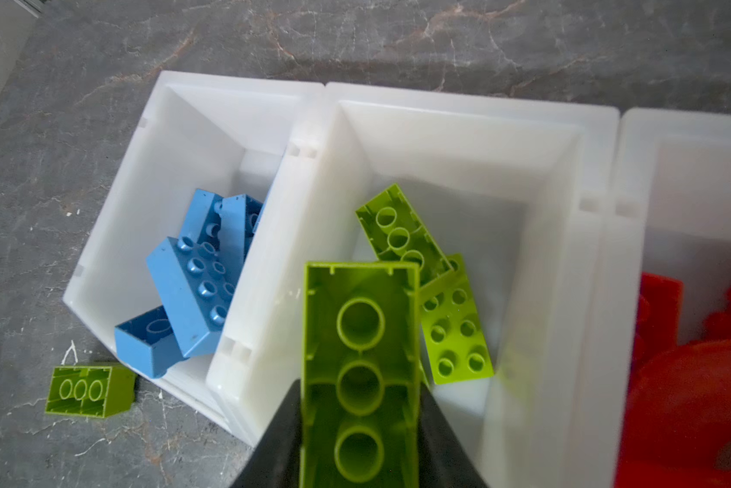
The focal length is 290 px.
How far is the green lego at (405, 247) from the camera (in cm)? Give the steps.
True size ~ 6.1 cm
Endpoints: (372, 199), (436, 293)
Size in pixels = sqrt((436 - 372)**2 + (293 - 199)**2) = 114 px
Depth = focal length * true size / size in pixels = 290 * 6.1 / 114 = 15.5 cm
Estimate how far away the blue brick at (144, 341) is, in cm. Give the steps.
True size ~ 3.7 cm
Endpoints: (134, 317), (160, 377)
Size in pixels = sqrt((160 - 134)**2 + (377 - 317)**2) = 65 px
Depth = focal length * true size / size in pixels = 290 * 3.7 / 65 = 16.5 cm
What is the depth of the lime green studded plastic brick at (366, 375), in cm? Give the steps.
True size ~ 3.1 cm
Endpoints: (302, 374), (419, 376)
Size in pixels = sqrt((419 - 302)**2 + (376 - 374)**2) = 117 px
Depth = focal length * true size / size in pixels = 290 * 3.1 / 117 = 7.7 cm
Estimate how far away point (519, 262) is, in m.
0.164
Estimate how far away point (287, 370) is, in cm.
14.9
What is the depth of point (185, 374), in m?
0.170
